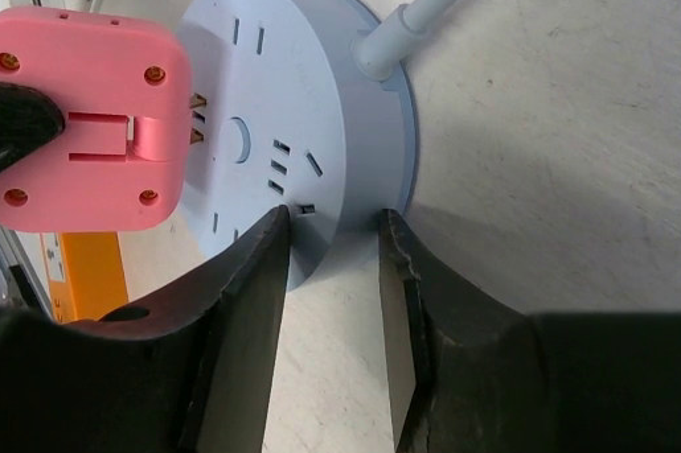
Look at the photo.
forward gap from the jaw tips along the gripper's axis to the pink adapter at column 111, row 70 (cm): 3
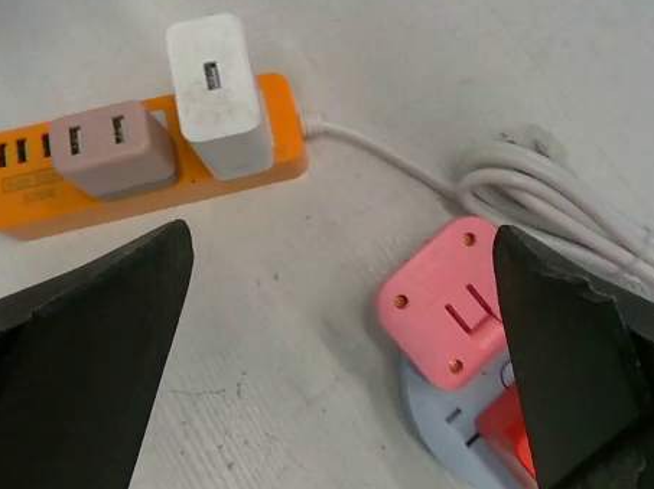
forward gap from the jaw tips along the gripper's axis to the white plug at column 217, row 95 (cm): 8
